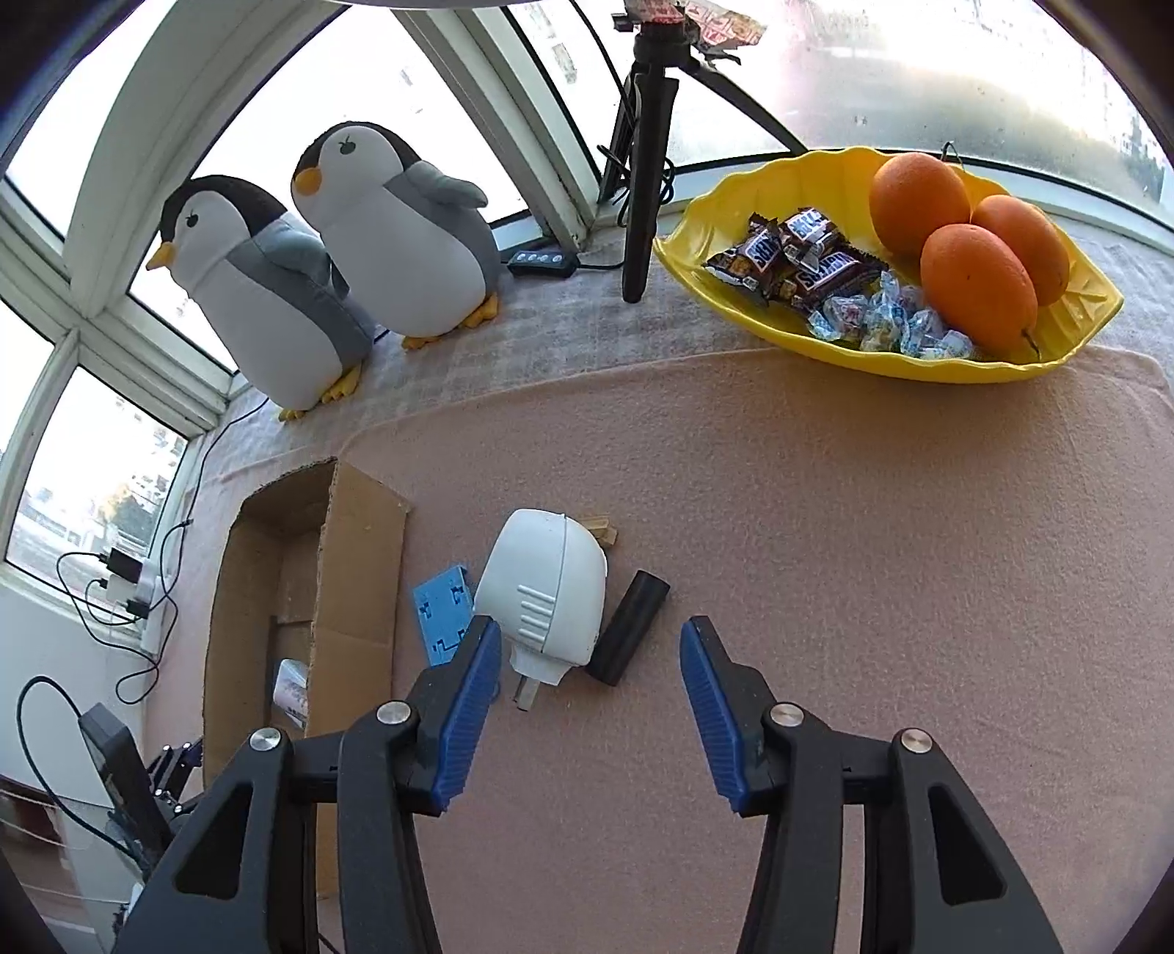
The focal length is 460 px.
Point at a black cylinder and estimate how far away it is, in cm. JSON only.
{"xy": [646, 594], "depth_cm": 19.3}
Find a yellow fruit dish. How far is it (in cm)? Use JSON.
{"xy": [833, 183], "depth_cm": 22.3}
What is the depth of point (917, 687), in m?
0.142
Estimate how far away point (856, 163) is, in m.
0.205
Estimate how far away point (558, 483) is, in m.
0.253
